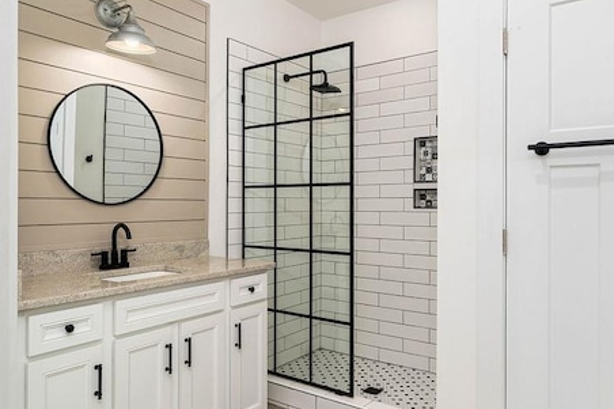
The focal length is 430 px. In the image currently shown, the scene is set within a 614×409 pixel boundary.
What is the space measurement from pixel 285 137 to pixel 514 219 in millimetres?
1715

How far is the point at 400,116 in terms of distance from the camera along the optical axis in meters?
3.49

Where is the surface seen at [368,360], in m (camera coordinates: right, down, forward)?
(0.52, 1.31, 3.61)

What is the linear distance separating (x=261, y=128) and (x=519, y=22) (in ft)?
6.14

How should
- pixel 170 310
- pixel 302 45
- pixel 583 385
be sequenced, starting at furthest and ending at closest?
pixel 302 45 > pixel 170 310 > pixel 583 385

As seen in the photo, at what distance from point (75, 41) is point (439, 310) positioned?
2.29 m

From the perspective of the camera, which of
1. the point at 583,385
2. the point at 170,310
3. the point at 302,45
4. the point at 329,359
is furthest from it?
the point at 302,45

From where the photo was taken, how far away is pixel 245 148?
3.21m

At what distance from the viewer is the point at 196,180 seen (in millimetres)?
2907

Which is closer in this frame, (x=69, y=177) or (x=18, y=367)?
(x=18, y=367)

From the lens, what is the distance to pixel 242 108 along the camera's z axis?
126 inches

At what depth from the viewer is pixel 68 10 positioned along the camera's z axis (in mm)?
2288

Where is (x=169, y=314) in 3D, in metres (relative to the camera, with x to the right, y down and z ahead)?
(-0.66, 0.53, 2.08)

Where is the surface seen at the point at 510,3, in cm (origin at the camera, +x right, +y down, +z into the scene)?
(81, -80, 171)

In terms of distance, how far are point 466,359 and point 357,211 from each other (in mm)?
2025

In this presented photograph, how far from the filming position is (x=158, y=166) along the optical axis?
267 cm

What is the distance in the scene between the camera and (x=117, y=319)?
188 centimetres

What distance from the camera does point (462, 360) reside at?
1831mm

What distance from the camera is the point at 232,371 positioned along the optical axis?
2393mm

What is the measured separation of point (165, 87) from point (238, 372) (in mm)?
1778

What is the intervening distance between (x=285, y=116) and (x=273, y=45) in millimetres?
848

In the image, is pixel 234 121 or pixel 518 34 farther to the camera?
pixel 234 121
